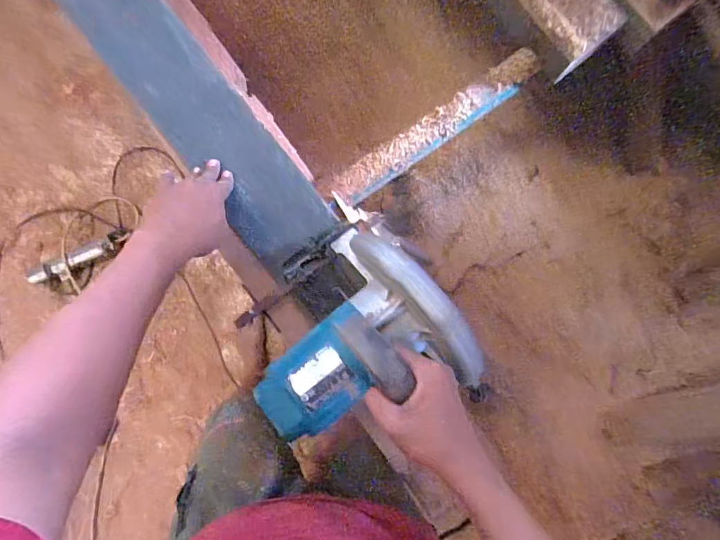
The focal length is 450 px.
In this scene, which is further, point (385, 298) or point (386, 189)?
point (386, 189)

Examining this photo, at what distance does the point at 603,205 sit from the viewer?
102.4 cm

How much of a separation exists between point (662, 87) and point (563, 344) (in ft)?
1.766

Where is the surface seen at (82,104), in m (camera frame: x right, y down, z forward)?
(-0.963, -0.572, 1.550)

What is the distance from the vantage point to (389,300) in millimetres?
495

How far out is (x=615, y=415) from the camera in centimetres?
93.8

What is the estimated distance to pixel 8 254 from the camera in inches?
55.02

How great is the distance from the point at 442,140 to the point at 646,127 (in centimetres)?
46.6

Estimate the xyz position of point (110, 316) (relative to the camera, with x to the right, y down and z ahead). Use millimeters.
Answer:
(-197, 36, 354)

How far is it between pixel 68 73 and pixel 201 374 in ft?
3.670

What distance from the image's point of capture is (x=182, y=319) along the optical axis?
142.7 centimetres

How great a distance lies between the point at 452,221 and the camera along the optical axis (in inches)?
39.40

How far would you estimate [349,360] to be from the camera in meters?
0.476

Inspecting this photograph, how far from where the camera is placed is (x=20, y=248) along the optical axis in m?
1.409

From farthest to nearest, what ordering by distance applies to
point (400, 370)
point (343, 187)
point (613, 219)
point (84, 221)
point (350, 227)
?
point (84, 221)
point (613, 219)
point (343, 187)
point (350, 227)
point (400, 370)

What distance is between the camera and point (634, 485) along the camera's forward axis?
93.5 centimetres

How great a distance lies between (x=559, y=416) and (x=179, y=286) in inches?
44.31

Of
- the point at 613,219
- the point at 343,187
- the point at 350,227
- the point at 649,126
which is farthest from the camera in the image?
the point at 613,219

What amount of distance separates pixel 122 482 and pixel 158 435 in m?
0.174

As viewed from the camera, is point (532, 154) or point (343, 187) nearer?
point (343, 187)

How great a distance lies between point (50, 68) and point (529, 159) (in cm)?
159.9

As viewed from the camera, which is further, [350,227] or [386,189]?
[386,189]

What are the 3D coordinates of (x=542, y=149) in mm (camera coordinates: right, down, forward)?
(420, -276, 1029)
